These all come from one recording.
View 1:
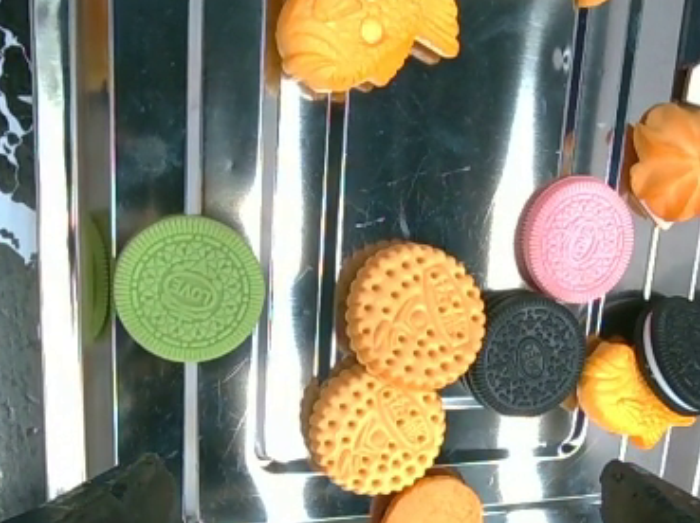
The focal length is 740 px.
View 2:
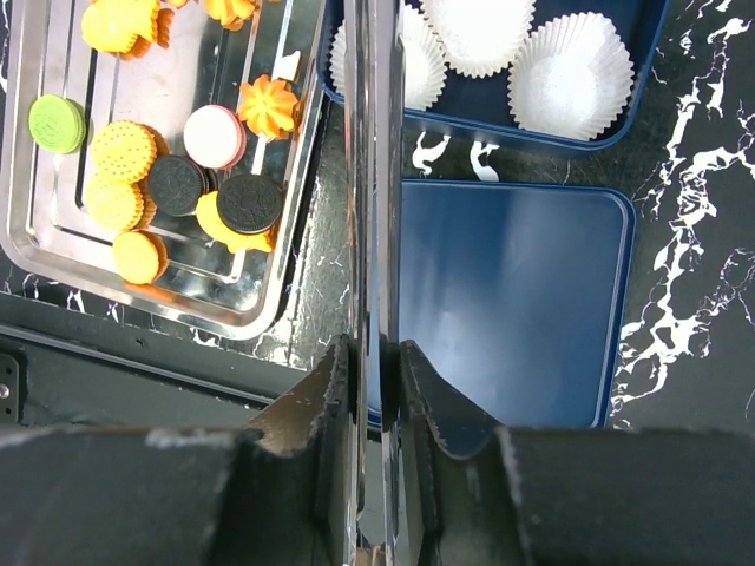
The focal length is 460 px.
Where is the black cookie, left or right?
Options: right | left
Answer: left
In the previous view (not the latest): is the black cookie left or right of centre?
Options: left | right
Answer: right
